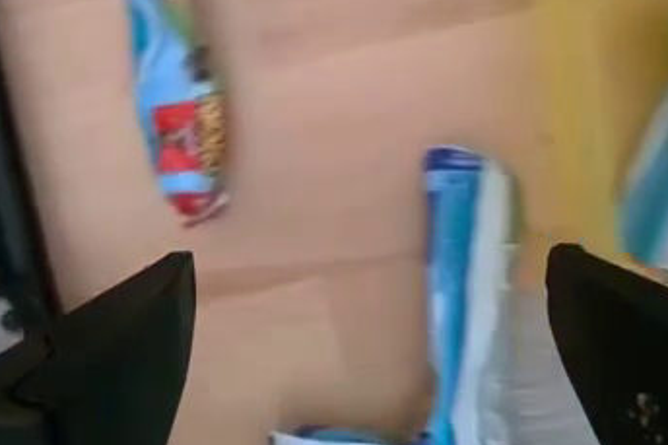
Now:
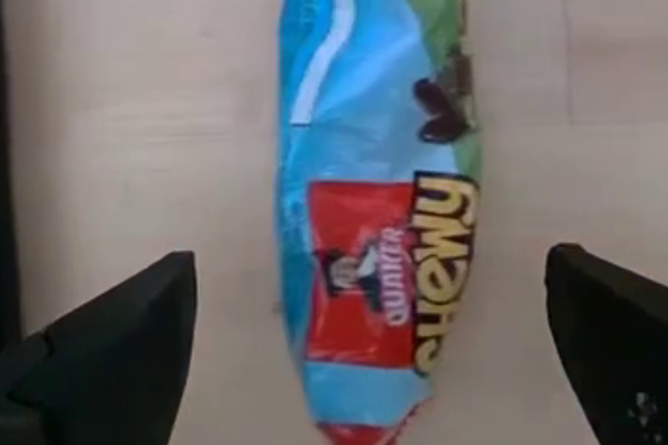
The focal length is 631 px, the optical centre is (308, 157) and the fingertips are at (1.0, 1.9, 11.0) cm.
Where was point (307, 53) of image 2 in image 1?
[144, 53]
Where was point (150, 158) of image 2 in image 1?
[85, 117]
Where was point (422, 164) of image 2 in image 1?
[196, 92]
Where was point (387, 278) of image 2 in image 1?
[188, 138]
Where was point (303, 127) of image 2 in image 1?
[145, 84]
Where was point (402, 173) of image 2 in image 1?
[189, 97]
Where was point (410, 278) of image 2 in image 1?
[198, 136]
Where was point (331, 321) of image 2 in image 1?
[166, 157]
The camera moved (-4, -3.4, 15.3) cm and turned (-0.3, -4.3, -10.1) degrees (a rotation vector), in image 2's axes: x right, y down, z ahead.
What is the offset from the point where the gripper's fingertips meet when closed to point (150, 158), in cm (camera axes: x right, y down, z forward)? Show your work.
Same point in image 1: (85, 117)
Lens distortion: small
With the camera's turn undone = (85, 117) rotated by (0.3, 4.3, 10.1) degrees = (147, 81)
Parallax in y = 81 - 158 = -77 px
Pixels from centre = 81 - 157 = -76 px
Depth = (focal length * move down - pixels from centre * move ahead) / parallax = (631 * (-3.4) - (-76) * 15.3) / (-77) = (-2145.4 - (-1162.8)) / (-77) = -982.6 / (-77) = 12.8 cm
Right of the camera = (x - centre x) * depth / focal length = (150 - 308) * 12.8 / 631 = -3.2 cm
Down from the camera = (y - centre y) * depth / focal length = (158 - 157) * 12.8 / 631 = 0.0 cm
Offset = (right, down, depth) - fingertips = (-3.2, 0.0, 12.8) - (1.0, 1.9, 11.0) = (-4.2, -1.9, 1.8) cm
If I closed now, would that point be between the fingertips? no
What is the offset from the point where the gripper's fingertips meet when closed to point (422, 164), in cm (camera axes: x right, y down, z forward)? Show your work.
Same point in image 1: (196, 92)
Lens distortion: small
With the camera's turn undone = (196, 92) rotated by (0.3, 4.3, 10.1) degrees = (257, 75)
Parallax in x = 257 - 422 = -165 px
Pixels from centre = 257 - 308 = -51 px
Depth = (focal length * move right - pixels from centre * move ahead) / parallax = (631 * (-4) - (-51) * 15.3) / (-165) = (-2524 - (-780.3)) / (-165) = -1743.7 / (-165) = 10.6 cm
Right of the camera = (x - centre x) * depth / focal length = (422 - 308) * 10.6 / 631 = 1.9 cm
Down from the camera = (y - centre y) * depth / focal length = (164 - 157) * 10.6 / 631 = 0.1 cm
Offset = (right, down, depth) - fingertips = (1.9, 0.1, 10.6) - (1.0, 1.9, 11.0) = (0.9, -1.8, -0.4) cm
If I closed now, would that point be between the fingertips? no
